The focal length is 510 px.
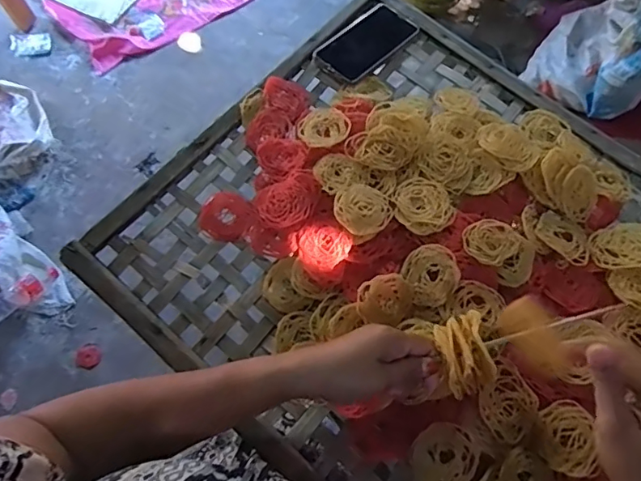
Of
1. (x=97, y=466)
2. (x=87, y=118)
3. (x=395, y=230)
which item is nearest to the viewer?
(x=97, y=466)

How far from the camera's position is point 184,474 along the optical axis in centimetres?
35.5

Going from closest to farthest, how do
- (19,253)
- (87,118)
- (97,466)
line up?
(97,466)
(19,253)
(87,118)

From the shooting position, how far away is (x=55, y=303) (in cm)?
160.4

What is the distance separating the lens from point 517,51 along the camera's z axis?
197.5 cm

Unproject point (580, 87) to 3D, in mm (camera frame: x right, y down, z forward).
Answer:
(905, -531, 1745)

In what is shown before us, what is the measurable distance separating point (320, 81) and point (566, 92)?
4.646 feet

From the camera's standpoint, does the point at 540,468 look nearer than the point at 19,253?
Yes

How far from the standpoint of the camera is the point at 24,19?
220.8 centimetres

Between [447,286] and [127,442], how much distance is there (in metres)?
0.333

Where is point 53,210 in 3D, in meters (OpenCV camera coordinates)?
(-0.929, -0.106, 1.808)

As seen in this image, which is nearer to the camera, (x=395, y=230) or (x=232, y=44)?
(x=395, y=230)

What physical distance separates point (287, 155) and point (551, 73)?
152.1cm

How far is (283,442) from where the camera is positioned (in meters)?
0.506

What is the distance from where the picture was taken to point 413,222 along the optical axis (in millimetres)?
571

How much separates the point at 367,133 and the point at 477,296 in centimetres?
23.8

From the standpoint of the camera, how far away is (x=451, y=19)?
2.015m

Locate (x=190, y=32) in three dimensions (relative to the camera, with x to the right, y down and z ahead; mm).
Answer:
(-525, -842, 2083)

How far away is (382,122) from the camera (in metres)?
0.631

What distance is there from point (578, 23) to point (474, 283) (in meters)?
1.693

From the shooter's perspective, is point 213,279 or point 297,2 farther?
point 297,2

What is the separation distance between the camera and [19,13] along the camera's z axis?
2192 millimetres

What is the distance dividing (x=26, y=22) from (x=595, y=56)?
7.470 feet
